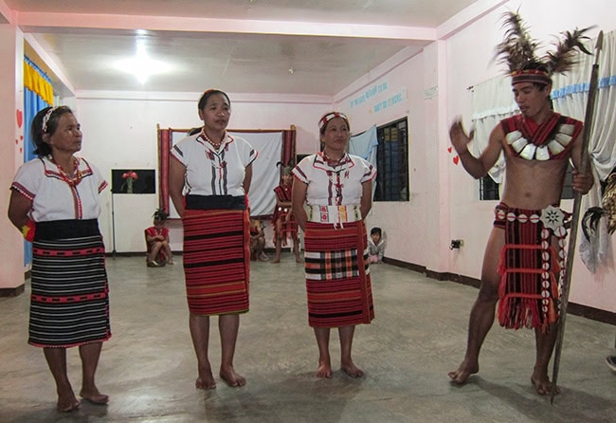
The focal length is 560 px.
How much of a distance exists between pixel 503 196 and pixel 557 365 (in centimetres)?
82

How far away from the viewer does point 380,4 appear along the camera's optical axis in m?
5.95

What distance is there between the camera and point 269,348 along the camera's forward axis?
371cm

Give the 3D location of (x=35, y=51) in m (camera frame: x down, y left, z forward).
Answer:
(-2.08, 3.56, 7.37)

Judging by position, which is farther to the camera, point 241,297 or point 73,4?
point 73,4

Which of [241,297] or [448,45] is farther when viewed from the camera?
[448,45]

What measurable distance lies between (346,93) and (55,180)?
847 centimetres

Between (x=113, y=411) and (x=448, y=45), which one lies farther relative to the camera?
(x=448, y=45)

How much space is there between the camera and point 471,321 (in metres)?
2.92

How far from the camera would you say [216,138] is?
2918 mm

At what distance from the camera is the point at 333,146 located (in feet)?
10.0

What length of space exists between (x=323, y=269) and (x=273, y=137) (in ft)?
26.6

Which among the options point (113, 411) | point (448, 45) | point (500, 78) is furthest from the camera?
point (448, 45)

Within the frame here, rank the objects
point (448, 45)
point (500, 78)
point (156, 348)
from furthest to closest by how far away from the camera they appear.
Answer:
point (448, 45) → point (500, 78) → point (156, 348)

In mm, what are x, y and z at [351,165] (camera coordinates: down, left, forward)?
(-249, -234, 3062)

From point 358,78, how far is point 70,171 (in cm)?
770

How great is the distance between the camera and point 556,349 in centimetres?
257

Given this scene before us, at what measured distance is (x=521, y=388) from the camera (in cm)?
279

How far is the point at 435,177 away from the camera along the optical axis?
7.01 m

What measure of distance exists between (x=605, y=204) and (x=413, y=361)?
1.39 metres

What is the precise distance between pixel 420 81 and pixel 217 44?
2756mm

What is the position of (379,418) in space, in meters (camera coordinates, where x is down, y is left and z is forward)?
(0.89, -0.31, 2.43)

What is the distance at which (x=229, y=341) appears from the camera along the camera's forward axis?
2957mm
